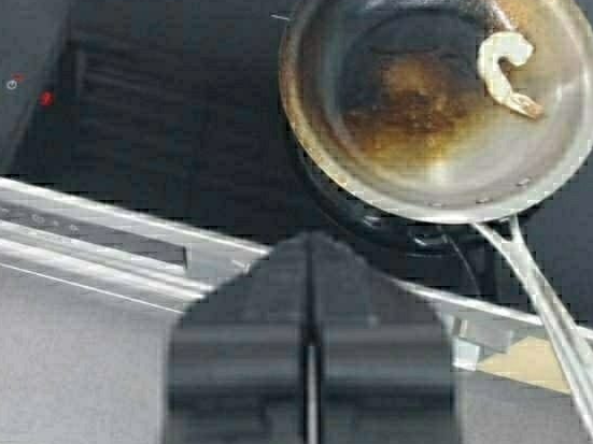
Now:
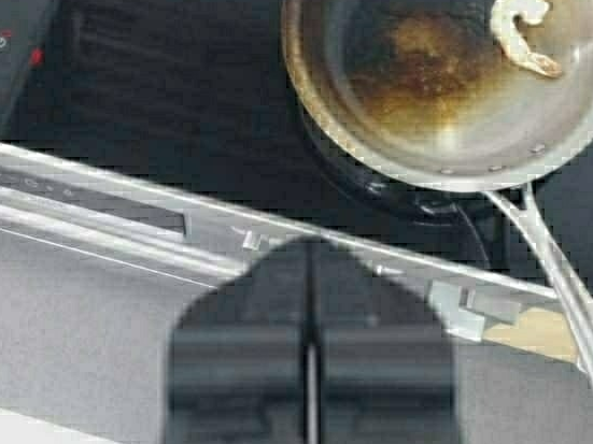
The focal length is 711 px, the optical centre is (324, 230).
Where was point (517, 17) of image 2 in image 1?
[502, 60]
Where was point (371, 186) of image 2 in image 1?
[366, 219]
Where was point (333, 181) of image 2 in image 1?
[328, 214]
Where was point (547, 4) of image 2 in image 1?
[530, 47]
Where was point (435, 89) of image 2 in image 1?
[425, 126]
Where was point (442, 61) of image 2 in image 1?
[432, 100]
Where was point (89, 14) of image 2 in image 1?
[97, 56]
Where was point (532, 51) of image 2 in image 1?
[514, 91]
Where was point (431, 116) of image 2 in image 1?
[421, 152]
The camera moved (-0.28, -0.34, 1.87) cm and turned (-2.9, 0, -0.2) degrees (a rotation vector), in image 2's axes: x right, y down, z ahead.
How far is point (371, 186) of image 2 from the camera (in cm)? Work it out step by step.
In image 1: (366, 219)
Lens distortion: small
Corrected for the turn = (366, 219) rotated by (2.9, 0, 0.2) degrees = (366, 183)
Disparity in x = 366 − 371 = -5 px, too small to triangulate
Estimated depth ≈ 43.6 cm
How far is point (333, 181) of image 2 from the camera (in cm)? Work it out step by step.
In image 1: (328, 214)
Lens distortion: small
Corrected for the turn = (328, 214) rotated by (2.9, 0, 0.2) degrees = (328, 178)
Disparity in x = 328 − 333 = -5 px, too small to triangulate
Estimated depth ≈ 43.5 cm
